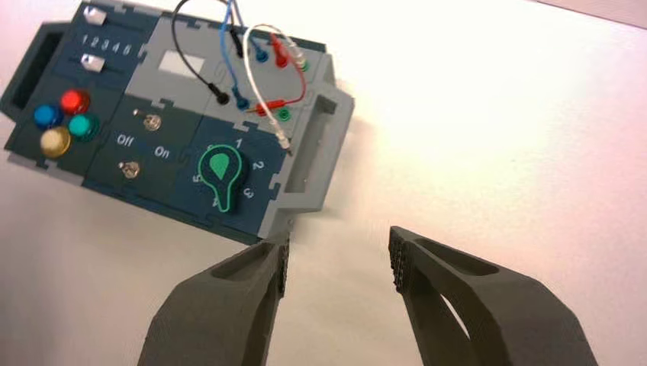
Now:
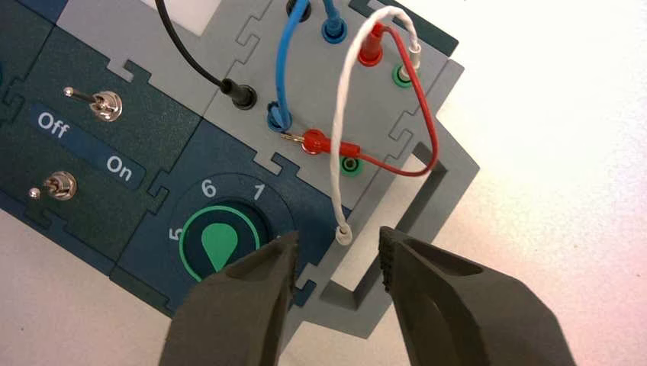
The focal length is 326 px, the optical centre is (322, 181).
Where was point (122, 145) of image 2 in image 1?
[162, 139]
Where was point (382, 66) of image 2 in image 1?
[289, 65]
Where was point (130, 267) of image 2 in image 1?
[173, 204]
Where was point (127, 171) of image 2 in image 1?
[166, 152]
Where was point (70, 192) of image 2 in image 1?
[137, 172]
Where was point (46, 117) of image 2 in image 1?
[122, 137]
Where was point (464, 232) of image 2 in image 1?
[389, 165]
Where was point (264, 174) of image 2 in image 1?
[240, 133]
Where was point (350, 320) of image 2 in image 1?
[306, 199]
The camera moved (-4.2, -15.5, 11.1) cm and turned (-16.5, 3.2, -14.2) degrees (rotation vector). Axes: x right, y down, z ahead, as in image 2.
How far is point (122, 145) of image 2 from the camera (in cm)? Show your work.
Match in image 1: (162, 139)
Lens distortion: small
Corrected for the turn = (162, 139) rotated by (16.5, -3.2, 14.2) degrees = (150, -13)
Disparity in y = -13 - 145 = -158 px
Pixels from centre = -13 - 181 = -194 px
Depth = (focal length × move down - pixels from centre × move ahead) / disparity = (326 × (-15.5) - (-194) × 11.1) / (-158) = (-5053 - (-2153.4)) / (-158) = -2899.6 / (-158) = 18.4 cm
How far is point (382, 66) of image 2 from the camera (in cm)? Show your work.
Match in image 1: (289, 65)
Lens distortion: small
Corrected for the turn = (289, 65) rotated by (16.5, -3.2, 14.2) degrees = (311, -65)
Disparity in y = -65 - 66 = -131 px
Pixels from centre = -65 - 181 = -246 px
Depth = (focal length × move down - pixels from centre × move ahead) / disparity = (326 × (-15.5) - (-246) × 11.1) / (-131) = (-5053 - (-2730.6)) / (-131) = -2322.4 / (-131) = 17.7 cm
